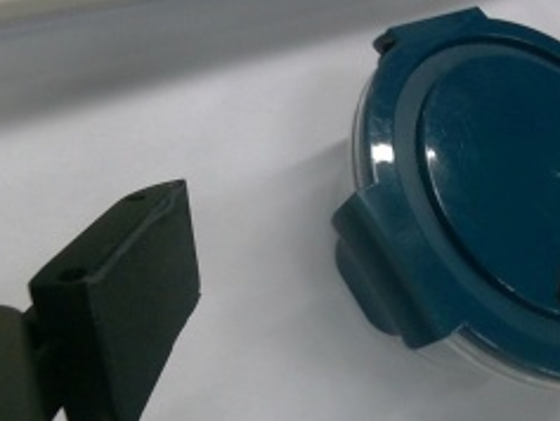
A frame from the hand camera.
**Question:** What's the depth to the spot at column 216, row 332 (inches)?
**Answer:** Approximately 7.4 inches.

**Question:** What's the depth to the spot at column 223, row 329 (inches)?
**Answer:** Approximately 7.4 inches.

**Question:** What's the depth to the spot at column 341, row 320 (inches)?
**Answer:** Approximately 7.9 inches.

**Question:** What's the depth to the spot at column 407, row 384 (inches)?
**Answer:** Approximately 7.7 inches.

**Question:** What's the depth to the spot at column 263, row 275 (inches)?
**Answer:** Approximately 7.9 inches.

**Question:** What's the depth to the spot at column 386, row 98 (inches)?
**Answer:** Approximately 6.5 inches.

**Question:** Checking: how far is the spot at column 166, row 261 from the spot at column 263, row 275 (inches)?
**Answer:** Approximately 4.3 inches.

